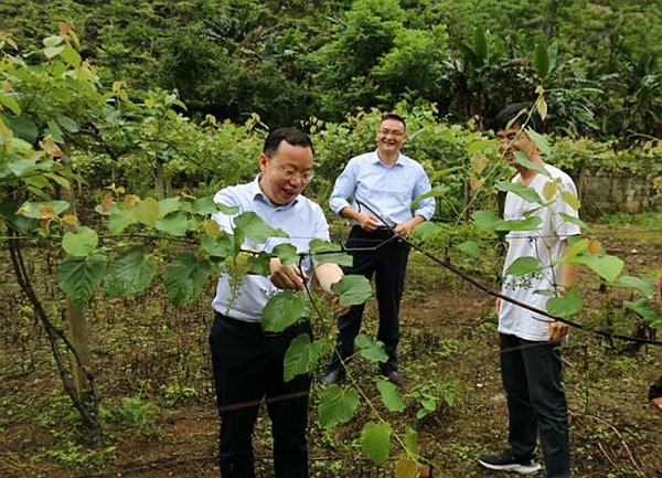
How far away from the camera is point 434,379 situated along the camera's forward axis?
3545mm

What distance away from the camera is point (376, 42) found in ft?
52.8

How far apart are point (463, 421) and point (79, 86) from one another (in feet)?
8.25

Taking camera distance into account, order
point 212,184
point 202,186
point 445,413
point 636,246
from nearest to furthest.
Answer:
point 445,413
point 212,184
point 202,186
point 636,246

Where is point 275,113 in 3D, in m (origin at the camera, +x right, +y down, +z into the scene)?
(-1.64, -3.70, 16.08)

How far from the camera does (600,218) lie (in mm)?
11727

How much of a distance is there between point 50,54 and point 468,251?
1.26 meters

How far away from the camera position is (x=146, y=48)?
19.6m

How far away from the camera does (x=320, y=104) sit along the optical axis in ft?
53.5

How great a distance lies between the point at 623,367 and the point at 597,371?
25 cm

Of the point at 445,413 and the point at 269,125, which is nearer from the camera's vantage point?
the point at 445,413

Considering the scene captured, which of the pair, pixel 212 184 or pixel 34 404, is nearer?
pixel 34 404

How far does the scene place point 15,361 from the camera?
3.59m

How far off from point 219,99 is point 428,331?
42.0 ft

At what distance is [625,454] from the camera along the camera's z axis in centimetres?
274

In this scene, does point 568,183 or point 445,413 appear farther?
point 445,413

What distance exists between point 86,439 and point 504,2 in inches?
1022

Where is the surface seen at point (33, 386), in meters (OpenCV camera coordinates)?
(-1.78, 0.88, 3.27)

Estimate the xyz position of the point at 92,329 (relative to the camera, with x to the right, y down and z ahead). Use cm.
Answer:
(-183, 69, 418)

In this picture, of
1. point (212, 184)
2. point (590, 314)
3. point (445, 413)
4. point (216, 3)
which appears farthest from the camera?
point (216, 3)

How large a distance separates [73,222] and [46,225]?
0.05 meters

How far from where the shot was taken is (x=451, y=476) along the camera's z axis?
2.55 m

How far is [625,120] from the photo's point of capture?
18781mm
